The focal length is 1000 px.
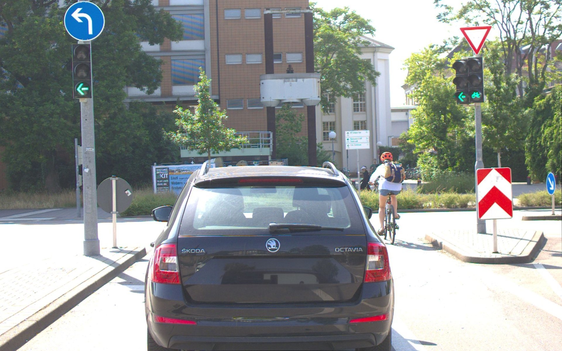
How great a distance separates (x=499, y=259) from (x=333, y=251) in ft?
28.5

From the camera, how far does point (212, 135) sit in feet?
139

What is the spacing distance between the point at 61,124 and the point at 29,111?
5.75 feet

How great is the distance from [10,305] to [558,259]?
868 cm

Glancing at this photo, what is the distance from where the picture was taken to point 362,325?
20.7 feet

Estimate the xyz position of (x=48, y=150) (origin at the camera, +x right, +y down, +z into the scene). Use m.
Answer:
(-12.20, -1.15, 53.11)

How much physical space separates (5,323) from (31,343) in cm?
55

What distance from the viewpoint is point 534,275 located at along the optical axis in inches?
517

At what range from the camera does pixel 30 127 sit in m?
52.7

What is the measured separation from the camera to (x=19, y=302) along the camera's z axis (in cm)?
1014

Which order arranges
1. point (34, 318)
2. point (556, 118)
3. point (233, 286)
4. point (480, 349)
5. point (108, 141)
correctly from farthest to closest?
point (556, 118), point (108, 141), point (34, 318), point (480, 349), point (233, 286)

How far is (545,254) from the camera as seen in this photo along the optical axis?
51.9 ft

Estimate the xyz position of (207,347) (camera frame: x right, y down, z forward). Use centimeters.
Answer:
(-44, 109, 626)

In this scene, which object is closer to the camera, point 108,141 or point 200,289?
point 200,289

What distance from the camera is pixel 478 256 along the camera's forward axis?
14.9 meters

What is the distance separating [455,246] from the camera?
1632 cm

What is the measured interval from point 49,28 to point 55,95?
157 inches

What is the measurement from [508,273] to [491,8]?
5992cm

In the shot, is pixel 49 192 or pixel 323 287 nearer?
pixel 323 287

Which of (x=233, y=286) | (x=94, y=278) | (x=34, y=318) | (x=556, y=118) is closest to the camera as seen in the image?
(x=233, y=286)

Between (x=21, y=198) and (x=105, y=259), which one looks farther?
(x=21, y=198)

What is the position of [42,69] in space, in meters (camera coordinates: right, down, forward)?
(-12.22, -5.25, 51.85)

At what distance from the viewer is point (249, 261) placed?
6.10 m
